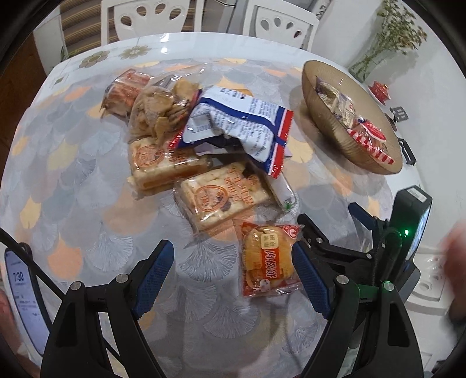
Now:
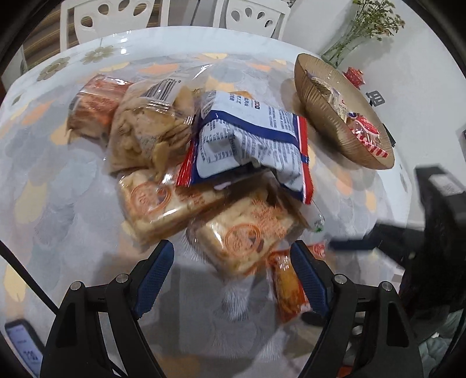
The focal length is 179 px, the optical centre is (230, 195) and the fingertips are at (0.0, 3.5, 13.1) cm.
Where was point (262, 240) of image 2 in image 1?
[229, 202]
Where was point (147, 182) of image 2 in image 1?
[150, 145]
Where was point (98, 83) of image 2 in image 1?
[129, 75]
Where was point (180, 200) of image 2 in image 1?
[169, 160]
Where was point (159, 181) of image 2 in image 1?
[158, 144]
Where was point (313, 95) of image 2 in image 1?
[313, 96]
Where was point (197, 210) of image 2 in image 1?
[181, 169]
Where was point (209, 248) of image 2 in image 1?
[184, 199]
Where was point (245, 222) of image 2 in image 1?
[217, 185]
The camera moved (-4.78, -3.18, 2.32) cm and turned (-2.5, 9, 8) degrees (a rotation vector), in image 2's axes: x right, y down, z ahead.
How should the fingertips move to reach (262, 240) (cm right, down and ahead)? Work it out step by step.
In image 1: (229, 202)
Lens distortion: small
With the camera's turn undone = (229, 202) rotated by (2.5, -9, -8) degrees = (201, 196)
Parallax in x = 201 - 262 = -61 px
Pixels from centre = 201 - 230 = -29 px
Depth = (focal length × move right - pixels from centre × move ahead) / parallax = (179 × (-4.78) - (-29) × 2.32) / (-61) = (-855.62 - (-67.28)) / (-61) = -788.34 / (-61) = 12.9 cm
Right of the camera ≈ 2.4 cm
Down from the camera ≈ 3.4 cm
Offset = (right, down, depth) - fingertips = (2.4, 3.4, 12.9) - (0.0, 3.5, 13.1) = (2.4, -0.1, -0.2) cm
Would the fingertips close on that exact spot? maybe
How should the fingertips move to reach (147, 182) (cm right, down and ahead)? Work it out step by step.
In image 1: (150, 145)
Lens distortion: too large to triangulate
Depth ≈ 11.2 cm
Right of the camera ≈ -5.6 cm
Down from the camera ≈ -0.9 cm
Offset = (right, down, depth) - fingertips = (-5.6, -0.9, 11.2) - (0.0, 3.5, 13.1) = (-5.6, -4.4, -1.9) cm
Would the fingertips close on that exact spot? no
